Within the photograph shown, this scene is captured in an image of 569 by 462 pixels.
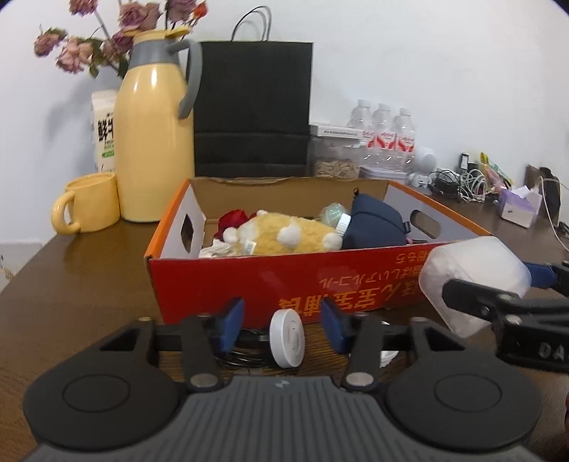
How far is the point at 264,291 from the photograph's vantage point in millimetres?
177

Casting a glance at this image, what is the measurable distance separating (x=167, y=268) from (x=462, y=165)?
0.86 m

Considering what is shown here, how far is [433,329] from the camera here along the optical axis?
0.268 feet

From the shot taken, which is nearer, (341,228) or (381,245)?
(381,245)

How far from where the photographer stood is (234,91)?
454 mm

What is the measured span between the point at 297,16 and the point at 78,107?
595 millimetres

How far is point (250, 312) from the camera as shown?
185 millimetres

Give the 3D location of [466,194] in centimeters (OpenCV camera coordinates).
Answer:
(55.3, -13.1, 65.4)

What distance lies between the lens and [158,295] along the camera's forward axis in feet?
0.54

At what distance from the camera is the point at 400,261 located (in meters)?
0.19

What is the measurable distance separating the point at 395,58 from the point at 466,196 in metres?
0.45

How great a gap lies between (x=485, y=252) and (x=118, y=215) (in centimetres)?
47.8

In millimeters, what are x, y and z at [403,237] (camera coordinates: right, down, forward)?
(122, 0, 252)

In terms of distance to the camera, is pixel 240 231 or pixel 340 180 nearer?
pixel 240 231

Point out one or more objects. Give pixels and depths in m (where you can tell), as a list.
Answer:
- yellow mug (89, 204): 0.323 m
- red cardboard box (248, 281): 0.171 m
- yellow plush toy (285, 234): 0.202 m
- black cable (245, 350)
- yellow jug (153, 141): 0.333 m
- white lid (388, 355)

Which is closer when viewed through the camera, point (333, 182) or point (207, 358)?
point (207, 358)

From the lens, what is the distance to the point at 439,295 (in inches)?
5.97

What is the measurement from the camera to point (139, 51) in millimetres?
287
